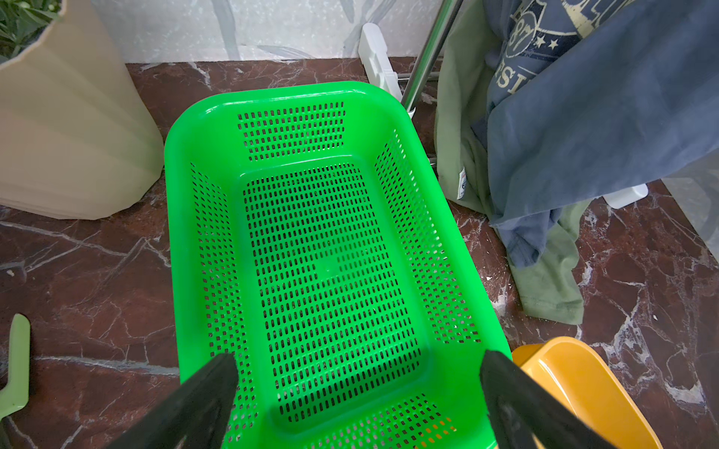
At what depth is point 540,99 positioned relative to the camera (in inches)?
9.56

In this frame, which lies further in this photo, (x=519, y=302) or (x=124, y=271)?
(x=519, y=302)

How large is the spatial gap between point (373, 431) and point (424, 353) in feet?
0.33

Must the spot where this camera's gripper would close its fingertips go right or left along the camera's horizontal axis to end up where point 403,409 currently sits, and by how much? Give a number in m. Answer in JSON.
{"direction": "right", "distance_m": 0.046}

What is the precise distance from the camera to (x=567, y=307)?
13.23 inches

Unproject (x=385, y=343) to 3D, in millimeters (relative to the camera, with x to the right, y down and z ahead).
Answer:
(33, 135, 302)

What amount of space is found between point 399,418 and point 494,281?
215mm

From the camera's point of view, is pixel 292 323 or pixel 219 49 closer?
pixel 292 323

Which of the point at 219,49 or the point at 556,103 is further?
the point at 219,49

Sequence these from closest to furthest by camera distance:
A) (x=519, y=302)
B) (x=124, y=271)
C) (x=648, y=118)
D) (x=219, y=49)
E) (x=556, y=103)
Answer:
(x=648, y=118), (x=556, y=103), (x=124, y=271), (x=519, y=302), (x=219, y=49)

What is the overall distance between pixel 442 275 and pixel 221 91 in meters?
0.41

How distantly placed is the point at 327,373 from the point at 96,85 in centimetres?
32.8

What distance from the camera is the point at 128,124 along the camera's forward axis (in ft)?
0.83

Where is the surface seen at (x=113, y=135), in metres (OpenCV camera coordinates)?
(-0.231, -0.078, 0.237)

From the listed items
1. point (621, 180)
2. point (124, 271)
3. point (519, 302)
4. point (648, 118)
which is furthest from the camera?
point (519, 302)

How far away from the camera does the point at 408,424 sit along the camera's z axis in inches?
9.37

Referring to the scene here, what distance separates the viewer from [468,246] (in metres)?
0.37

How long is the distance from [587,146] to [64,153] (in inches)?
17.32

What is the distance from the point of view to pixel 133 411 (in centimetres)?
24.7

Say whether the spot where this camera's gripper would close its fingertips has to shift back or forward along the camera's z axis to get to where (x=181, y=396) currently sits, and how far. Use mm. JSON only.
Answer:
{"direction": "back", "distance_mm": 23}

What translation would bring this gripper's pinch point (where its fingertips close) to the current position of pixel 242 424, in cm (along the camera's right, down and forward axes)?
(-10.1, 11.5, 12.6)

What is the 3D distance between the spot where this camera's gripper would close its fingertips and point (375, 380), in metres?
0.23

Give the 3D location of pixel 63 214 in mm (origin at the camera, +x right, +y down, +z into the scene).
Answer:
(-311, -9, 265)

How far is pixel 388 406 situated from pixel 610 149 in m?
0.30

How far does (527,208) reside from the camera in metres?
0.29

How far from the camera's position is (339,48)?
47.3 cm

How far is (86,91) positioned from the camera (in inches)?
7.84
